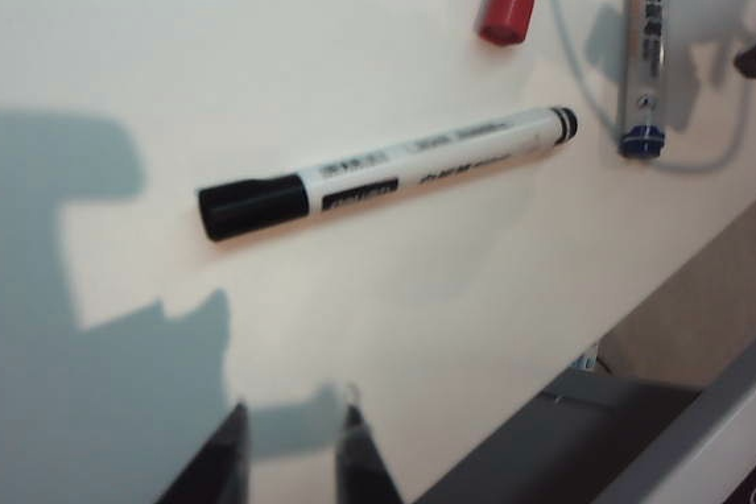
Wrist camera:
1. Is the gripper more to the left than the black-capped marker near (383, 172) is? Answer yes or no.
yes
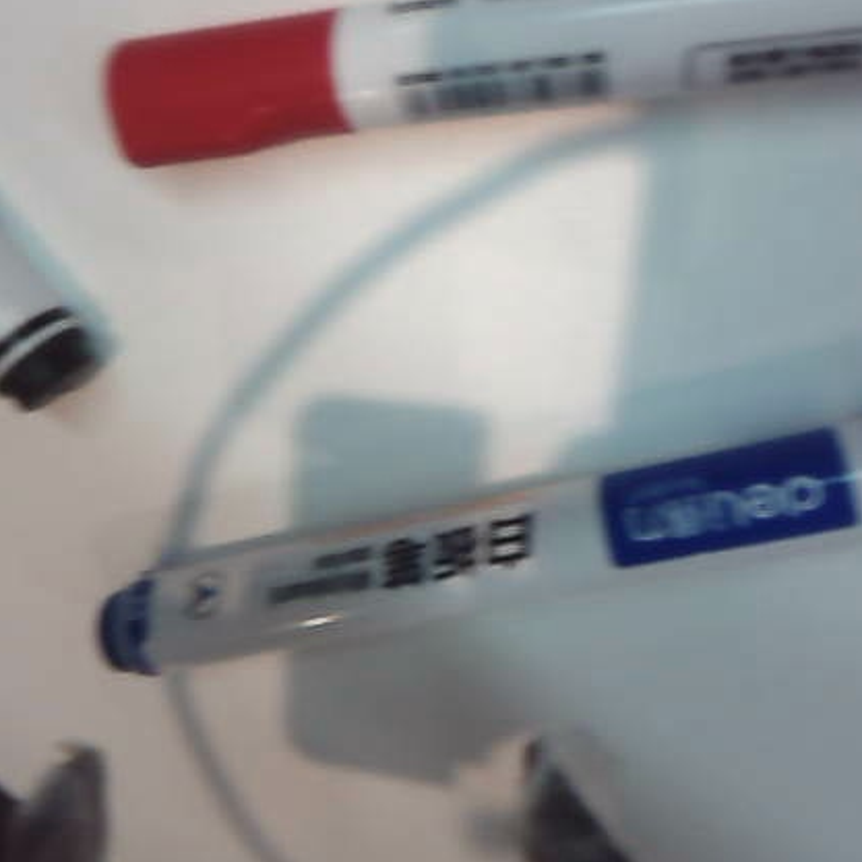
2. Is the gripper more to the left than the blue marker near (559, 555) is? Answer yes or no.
yes
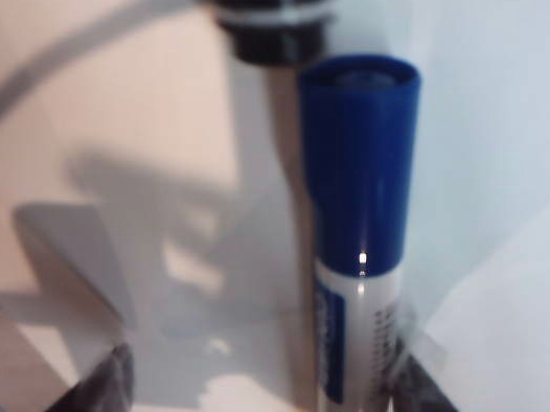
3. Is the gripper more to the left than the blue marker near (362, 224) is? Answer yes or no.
yes
